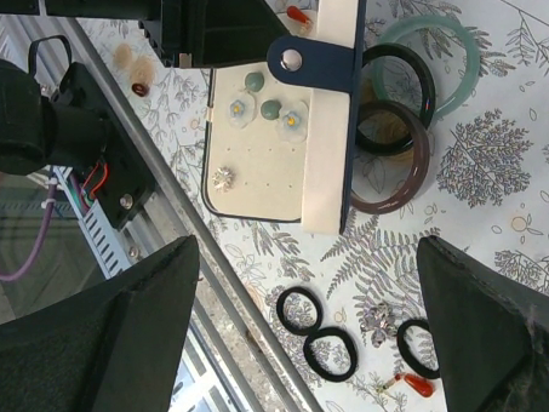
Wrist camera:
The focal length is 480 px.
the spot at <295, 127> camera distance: 333mm
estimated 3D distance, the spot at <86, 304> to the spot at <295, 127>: 255mm
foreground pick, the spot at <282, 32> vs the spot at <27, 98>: the spot at <282, 32>
